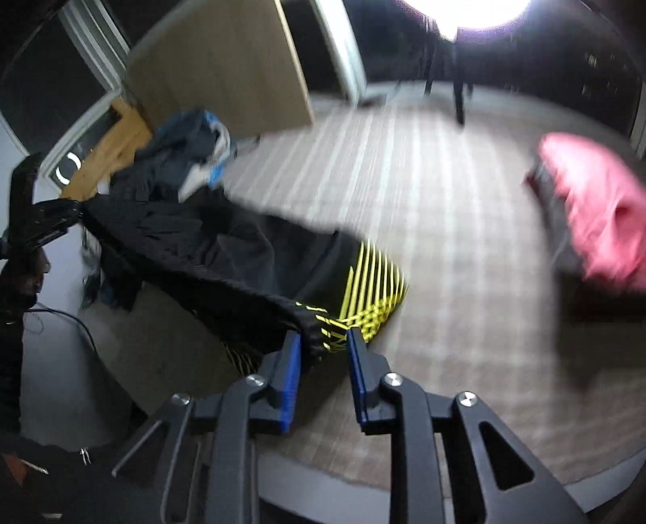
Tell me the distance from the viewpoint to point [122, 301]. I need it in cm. 38.6
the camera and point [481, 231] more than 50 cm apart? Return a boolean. false
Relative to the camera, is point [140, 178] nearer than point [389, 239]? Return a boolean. false
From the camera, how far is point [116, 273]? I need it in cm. 36.2
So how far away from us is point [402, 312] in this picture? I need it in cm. 25.8
